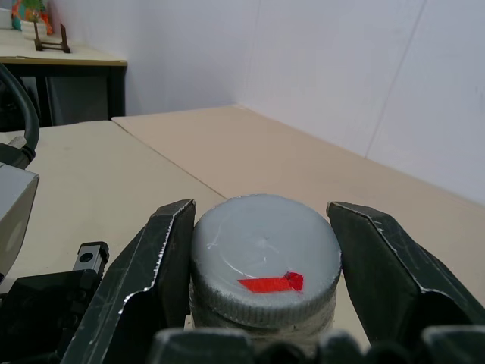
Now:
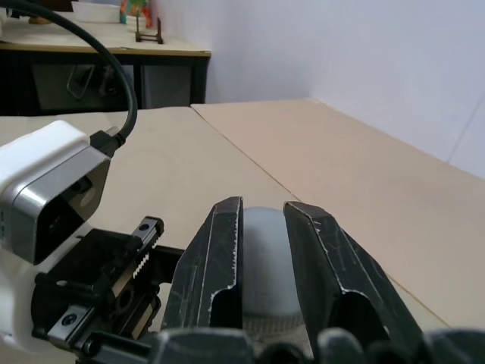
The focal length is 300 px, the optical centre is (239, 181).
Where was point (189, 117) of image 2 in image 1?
[111, 132]
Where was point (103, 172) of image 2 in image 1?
moved
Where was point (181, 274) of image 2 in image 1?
on the gripper
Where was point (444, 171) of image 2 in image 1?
[365, 165]
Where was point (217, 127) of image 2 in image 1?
[145, 140]
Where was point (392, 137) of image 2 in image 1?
[316, 137]
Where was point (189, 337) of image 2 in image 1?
on the gripper
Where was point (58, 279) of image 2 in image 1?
out of view
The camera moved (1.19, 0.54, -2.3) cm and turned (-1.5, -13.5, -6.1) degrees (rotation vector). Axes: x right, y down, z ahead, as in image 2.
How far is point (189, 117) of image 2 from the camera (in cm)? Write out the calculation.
Match in image 1: (111, 132)
Lens distortion: small
Corrected for the turn = (111, 132) rotated by (1.5, 13.5, 6.1) degrees = (194, 118)
Parallax in x = 194 - 189 = 5 px, too small to triangulate
Estimated depth ≈ 64.3 cm
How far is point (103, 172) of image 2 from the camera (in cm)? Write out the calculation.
Match in image 1: it moved, so can't triangulate
Estimated depth ≈ 12.6 cm
